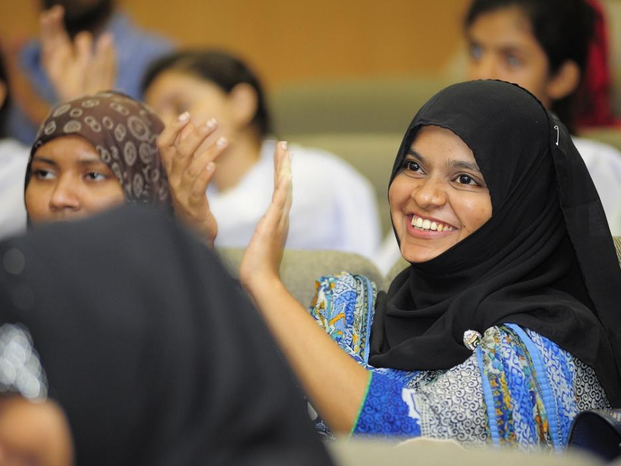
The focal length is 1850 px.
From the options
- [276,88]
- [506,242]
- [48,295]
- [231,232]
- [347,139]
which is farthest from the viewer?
[276,88]

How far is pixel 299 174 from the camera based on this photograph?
6157 mm

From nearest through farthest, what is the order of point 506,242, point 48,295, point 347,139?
point 48,295 < point 506,242 < point 347,139

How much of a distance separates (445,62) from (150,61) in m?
3.05

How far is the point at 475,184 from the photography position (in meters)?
3.38

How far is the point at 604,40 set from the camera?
265 inches

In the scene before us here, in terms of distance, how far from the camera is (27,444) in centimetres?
169

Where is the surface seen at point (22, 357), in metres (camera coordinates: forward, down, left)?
(1.67, 0.11, 0.26)

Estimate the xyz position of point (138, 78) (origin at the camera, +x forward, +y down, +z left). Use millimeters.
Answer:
(8458, -706, 790)

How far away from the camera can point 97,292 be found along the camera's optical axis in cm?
171

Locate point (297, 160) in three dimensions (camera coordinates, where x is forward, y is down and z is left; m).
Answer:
(6.26, -0.25, 0.05)

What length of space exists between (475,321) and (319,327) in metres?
0.27

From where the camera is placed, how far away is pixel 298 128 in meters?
8.70

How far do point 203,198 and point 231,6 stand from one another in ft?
23.9

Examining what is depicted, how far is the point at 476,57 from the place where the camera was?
6036 mm

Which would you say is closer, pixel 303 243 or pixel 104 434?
pixel 104 434

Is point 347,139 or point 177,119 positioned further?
point 347,139

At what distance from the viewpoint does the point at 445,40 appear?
11.0 m

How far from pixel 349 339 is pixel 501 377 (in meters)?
0.56

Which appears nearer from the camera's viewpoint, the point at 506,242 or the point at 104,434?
the point at 104,434

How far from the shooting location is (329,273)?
4047 mm

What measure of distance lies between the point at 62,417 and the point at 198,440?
127 mm

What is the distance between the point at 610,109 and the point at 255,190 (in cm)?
162
